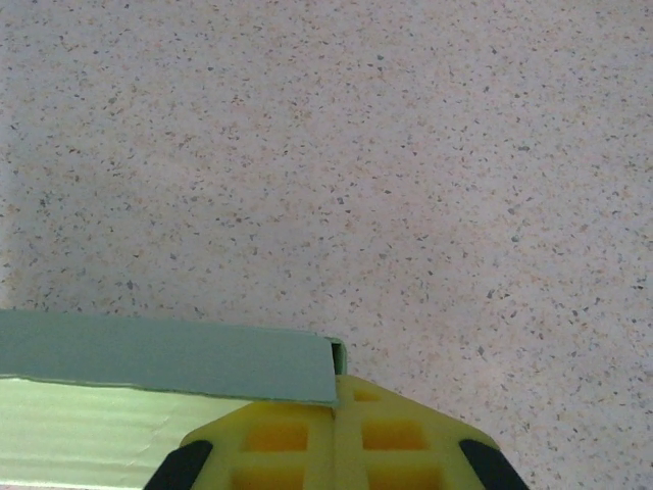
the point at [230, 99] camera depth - 9.7 inches.
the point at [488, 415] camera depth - 7.9 inches.
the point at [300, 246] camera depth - 8.8 inches.
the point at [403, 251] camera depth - 8.8 inches.
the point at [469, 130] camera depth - 9.8 inches.
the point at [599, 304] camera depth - 8.7 inches.
